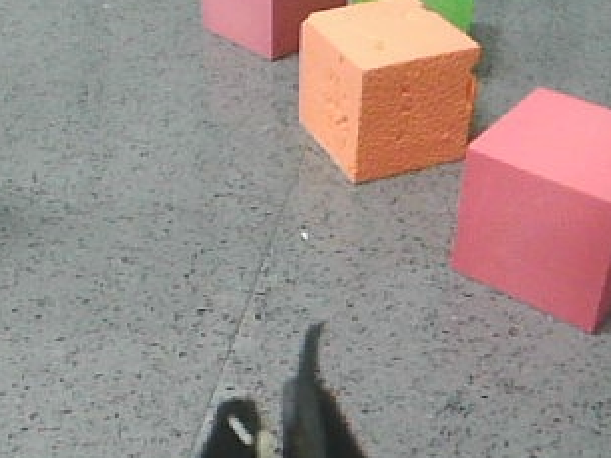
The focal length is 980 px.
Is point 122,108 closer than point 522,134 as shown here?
No

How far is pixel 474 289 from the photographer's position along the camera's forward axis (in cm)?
39.8

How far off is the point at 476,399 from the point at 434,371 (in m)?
0.019

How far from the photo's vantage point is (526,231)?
37.3 centimetres

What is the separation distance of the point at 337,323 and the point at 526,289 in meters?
0.075

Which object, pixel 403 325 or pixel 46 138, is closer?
pixel 403 325

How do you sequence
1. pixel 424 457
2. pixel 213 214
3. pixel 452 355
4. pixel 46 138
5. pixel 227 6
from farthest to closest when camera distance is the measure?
pixel 227 6
pixel 46 138
pixel 213 214
pixel 452 355
pixel 424 457

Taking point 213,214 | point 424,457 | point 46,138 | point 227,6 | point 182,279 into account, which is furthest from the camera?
point 227,6

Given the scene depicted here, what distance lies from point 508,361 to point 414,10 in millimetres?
182

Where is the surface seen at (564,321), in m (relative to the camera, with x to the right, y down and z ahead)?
(0.099, 0.035, 0.383)

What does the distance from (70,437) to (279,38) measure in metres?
0.285

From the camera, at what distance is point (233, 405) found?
111 millimetres

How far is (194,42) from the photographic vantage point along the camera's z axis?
567mm

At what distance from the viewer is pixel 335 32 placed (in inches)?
17.56

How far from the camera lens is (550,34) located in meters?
0.585

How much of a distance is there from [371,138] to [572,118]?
0.303 ft

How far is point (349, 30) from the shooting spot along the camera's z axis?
1.469 ft

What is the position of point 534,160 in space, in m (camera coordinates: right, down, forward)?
(0.084, -0.025, 0.364)

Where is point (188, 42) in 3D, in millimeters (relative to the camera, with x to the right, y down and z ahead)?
(-69, -109, 567)

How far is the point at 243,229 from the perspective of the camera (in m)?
0.426

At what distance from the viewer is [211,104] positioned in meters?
0.511

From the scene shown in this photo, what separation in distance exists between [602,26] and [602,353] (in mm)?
286

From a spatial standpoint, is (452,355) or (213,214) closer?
(452,355)
